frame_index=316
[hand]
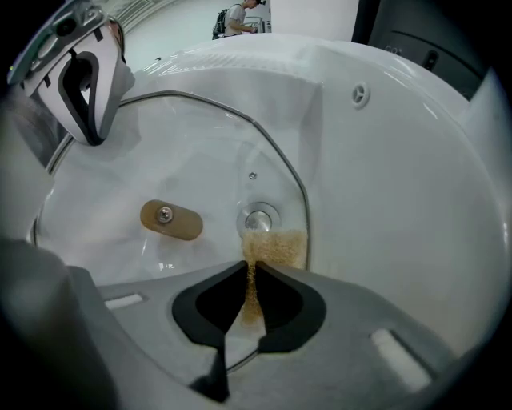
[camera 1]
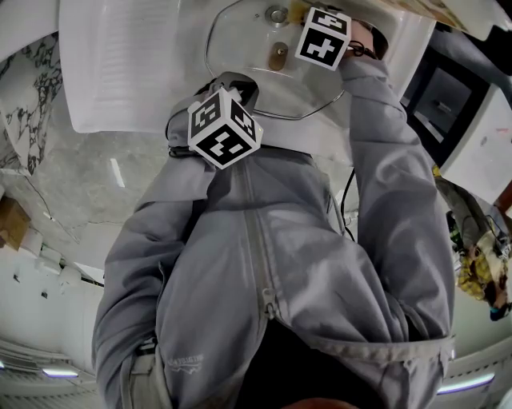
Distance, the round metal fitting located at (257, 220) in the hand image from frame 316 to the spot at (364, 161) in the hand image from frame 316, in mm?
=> roughly 135 millimeters
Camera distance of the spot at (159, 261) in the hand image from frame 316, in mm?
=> roughly 128 millimeters
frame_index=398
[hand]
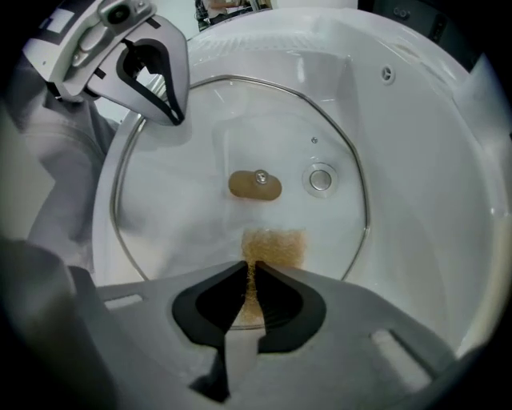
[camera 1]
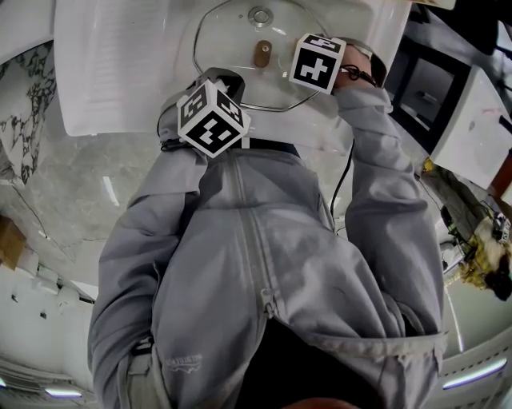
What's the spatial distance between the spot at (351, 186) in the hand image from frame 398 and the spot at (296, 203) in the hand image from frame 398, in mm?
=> roughly 94 millimeters
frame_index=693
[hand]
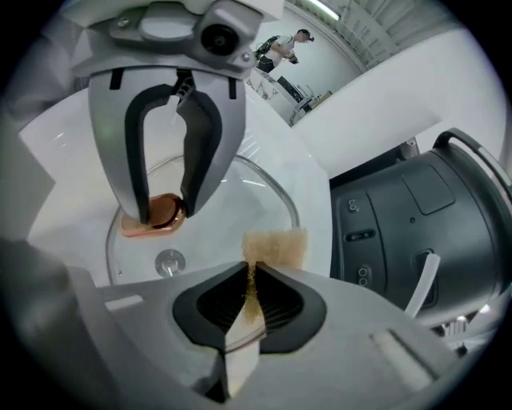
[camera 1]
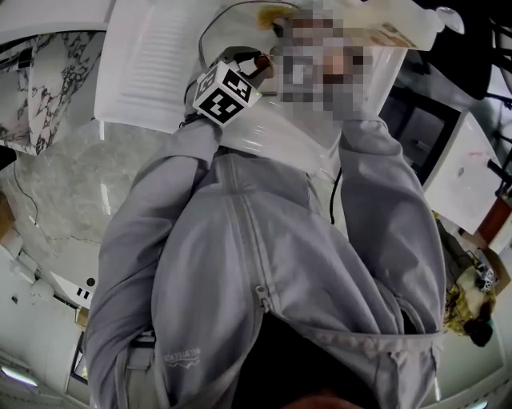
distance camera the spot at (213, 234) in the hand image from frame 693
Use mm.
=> roughly 255 millimeters
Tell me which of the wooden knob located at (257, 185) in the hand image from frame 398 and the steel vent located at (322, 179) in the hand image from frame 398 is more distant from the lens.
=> the steel vent
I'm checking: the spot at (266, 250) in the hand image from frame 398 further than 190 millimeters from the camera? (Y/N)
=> N
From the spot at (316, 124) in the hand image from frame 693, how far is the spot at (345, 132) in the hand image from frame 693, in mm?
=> roughly 96 millimeters
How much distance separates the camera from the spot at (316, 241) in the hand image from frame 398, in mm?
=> roughly 160 millimeters
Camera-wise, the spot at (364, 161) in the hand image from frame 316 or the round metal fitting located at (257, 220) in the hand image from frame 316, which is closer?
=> the spot at (364, 161) in the hand image from frame 316
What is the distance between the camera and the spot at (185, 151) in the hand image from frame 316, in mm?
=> roughly 185 millimeters
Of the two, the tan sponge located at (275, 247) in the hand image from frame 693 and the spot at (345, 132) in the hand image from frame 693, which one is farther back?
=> the spot at (345, 132) in the hand image from frame 693
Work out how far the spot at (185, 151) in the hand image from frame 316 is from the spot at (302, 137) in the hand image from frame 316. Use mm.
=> roughly 202 millimeters
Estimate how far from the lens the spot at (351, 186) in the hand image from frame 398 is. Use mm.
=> roughly 162 millimeters
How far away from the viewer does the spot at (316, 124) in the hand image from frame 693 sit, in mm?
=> roughly 318 millimeters
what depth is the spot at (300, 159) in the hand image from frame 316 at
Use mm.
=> roughly 175 millimeters
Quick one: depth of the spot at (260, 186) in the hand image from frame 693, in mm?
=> roughly 258 millimeters
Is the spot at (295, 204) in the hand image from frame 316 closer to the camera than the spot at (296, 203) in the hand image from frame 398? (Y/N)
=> Y
